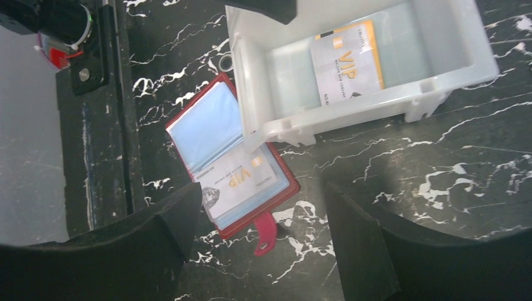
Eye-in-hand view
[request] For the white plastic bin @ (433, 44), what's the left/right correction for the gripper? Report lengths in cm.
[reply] 14.0 centimeters to the right to line up with the white plastic bin @ (433, 44).
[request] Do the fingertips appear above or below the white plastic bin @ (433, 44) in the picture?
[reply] The fingertips appear below the white plastic bin @ (433, 44) in the picture.
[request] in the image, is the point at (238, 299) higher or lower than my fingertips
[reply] In the image, the point at (238, 299) appears lower than the fingertips.
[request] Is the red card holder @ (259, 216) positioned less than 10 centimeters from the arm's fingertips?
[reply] no
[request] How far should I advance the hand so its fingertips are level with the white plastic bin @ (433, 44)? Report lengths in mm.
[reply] 126 millimeters along the approach axis.
